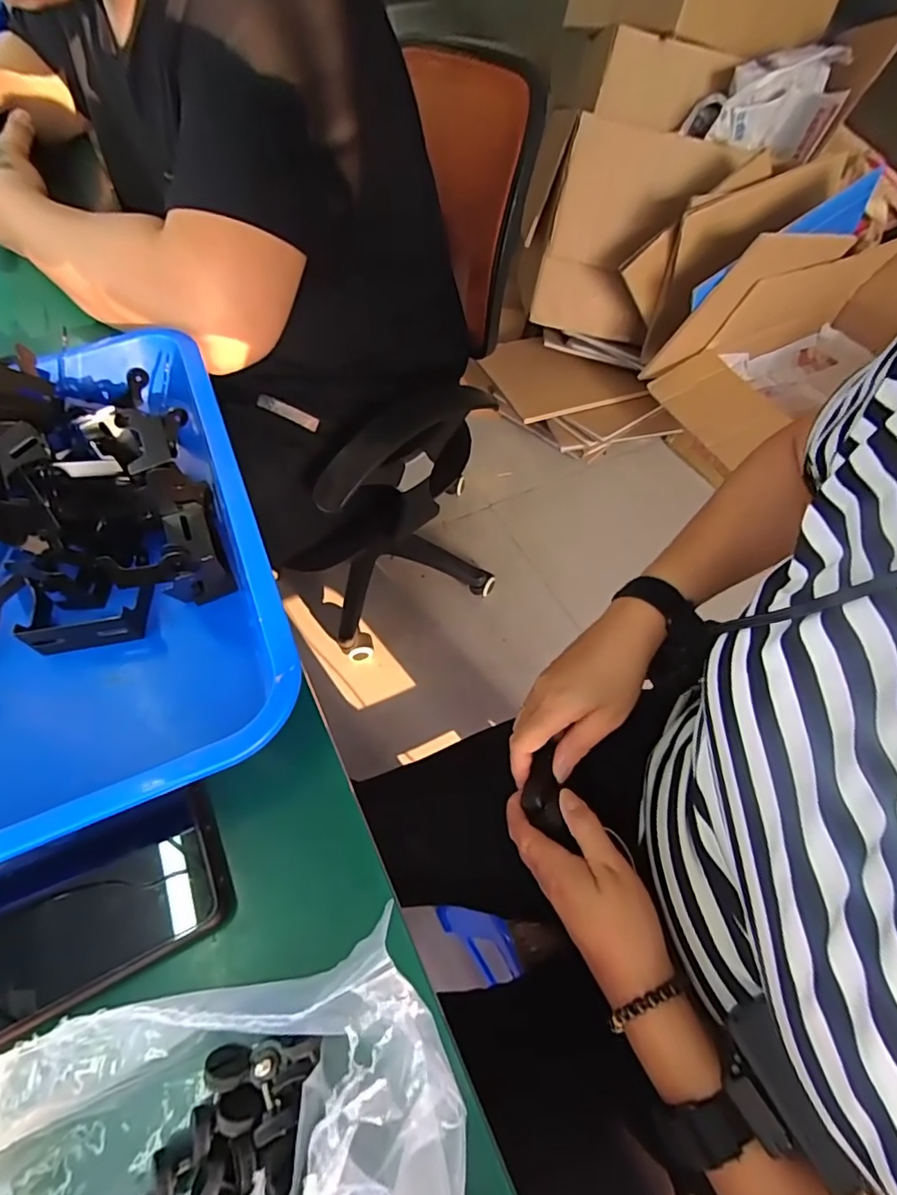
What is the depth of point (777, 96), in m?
1.074
